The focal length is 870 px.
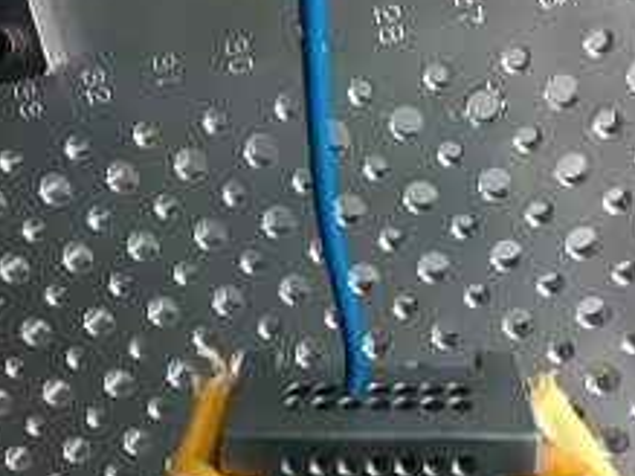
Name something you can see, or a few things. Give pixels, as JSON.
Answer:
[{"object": "blue cable", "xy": [323, 175]}]

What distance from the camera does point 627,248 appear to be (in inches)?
8.94

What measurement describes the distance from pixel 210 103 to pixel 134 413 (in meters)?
0.098

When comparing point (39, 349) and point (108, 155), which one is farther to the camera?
point (39, 349)

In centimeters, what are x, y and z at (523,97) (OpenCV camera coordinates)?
(5.2, -3.6, 22.1)

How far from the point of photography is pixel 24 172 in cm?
25.0

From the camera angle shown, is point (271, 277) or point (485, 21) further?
point (271, 277)

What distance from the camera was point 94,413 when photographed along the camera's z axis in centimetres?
27.1

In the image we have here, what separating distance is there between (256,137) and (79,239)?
6.1 cm

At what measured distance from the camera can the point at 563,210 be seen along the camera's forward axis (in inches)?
8.94

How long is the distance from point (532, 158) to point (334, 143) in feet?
0.170

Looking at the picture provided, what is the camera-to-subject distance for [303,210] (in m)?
0.239

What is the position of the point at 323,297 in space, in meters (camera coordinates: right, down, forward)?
(0.002, 0.017, 0.245)

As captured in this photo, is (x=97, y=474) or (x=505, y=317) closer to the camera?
(x=505, y=317)

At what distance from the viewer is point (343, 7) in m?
0.223

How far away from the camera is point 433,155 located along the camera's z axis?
229mm

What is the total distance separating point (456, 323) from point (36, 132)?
12.7 centimetres

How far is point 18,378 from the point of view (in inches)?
10.61
